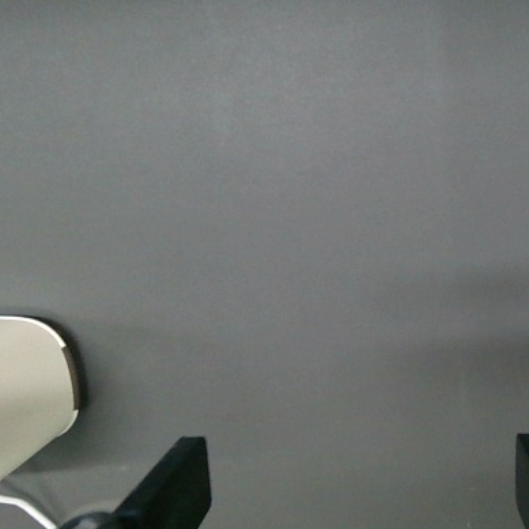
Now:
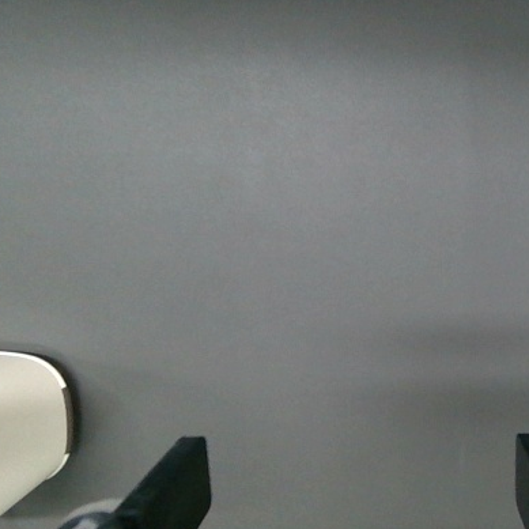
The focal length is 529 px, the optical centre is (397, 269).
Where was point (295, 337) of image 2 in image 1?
[284, 282]
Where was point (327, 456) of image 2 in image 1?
[327, 397]
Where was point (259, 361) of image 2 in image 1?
[250, 308]
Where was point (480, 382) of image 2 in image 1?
[476, 315]
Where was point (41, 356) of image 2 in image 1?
[39, 319]
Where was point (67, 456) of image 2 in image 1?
[76, 412]
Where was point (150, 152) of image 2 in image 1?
[116, 104]
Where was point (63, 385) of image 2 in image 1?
[63, 345]
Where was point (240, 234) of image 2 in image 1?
[216, 181]
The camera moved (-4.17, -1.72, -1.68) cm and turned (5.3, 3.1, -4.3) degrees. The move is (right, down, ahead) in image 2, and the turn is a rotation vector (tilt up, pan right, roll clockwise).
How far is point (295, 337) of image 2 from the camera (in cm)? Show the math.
In image 1: (284, 282)
Lens distortion: small
Corrected for the turn = (284, 282) rotated by (-5.3, -3.1, 4.3) degrees = (250, 322)
Disparity in x = 250 − 295 = -45 px
Pixels from centre = 250 − 397 = -147 px
Depth = (focal length × move right − pixels from centre × move ahead) / disparity = (529 × (-4.17) − (-147) × (-1.68)) / (-45) = (-2205.93 − 246.96) / (-45) = -2452.89 / (-45) = 54.5 cm
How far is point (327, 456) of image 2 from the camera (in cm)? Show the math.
In image 1: (327, 397)
Lens distortion: small
Corrected for the turn = (327, 397) rotated by (-5.3, -3.1, 4.3) degrees = (284, 445)
Disparity in x = 284 − 327 = -43 px
Pixels from centre = 284 − 397 = -113 px
Depth = (focal length × move right − pixels from centre × move ahead) / disparity = (529 × (-4.17) − (-113) × (-1.68)) / (-43) = (-2205.93 − 189.84) / (-43) = -2395.77 / (-43) = 55.7 cm
